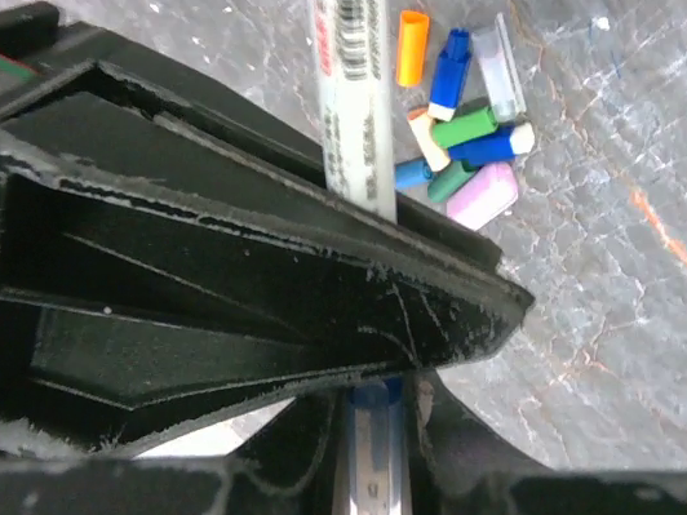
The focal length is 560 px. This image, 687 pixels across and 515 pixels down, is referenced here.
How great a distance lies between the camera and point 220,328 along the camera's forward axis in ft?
0.34

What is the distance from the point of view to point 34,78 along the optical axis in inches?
3.62

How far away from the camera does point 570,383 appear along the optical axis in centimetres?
37.0

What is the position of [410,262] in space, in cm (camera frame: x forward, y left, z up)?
(9.7, -1.2, -0.1)

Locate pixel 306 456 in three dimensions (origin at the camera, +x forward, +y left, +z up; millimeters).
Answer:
(74, 5, -26)

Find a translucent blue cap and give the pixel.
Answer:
(376,462)

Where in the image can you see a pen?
(351,81)

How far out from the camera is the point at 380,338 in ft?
0.34

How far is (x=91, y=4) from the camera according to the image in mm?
335

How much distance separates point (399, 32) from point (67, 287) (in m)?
0.20

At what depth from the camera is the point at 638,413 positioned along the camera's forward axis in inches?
14.10

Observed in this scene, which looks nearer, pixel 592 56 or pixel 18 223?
pixel 18 223

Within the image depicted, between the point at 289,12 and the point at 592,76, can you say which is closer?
the point at 592,76

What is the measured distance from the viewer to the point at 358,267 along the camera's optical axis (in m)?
0.10

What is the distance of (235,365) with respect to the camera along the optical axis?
109 mm

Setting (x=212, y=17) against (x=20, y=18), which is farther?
(x=212, y=17)

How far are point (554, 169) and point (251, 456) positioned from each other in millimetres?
233

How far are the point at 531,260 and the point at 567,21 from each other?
13.5 cm

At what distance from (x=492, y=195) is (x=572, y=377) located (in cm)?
16.8
